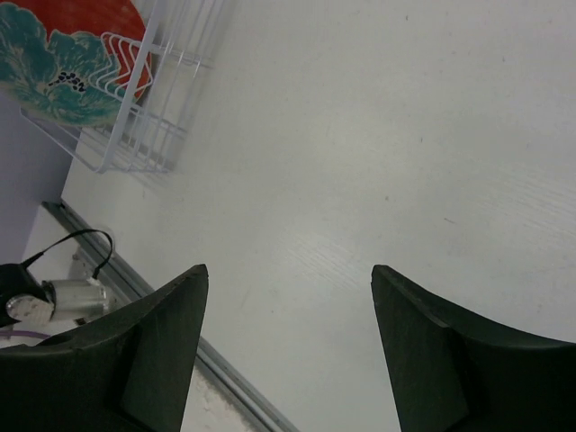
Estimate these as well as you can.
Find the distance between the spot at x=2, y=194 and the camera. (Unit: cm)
It's roughly 69.3 centimetres from the lens.
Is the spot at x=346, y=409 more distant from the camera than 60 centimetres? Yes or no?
no
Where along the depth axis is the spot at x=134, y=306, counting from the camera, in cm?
Approximately 10.0 centimetres.
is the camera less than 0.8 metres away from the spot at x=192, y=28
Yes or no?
yes
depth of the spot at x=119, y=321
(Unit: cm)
The depth is 8.8 centimetres.
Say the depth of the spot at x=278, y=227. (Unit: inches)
The spot at x=278, y=227 sits about 16.5 inches away.
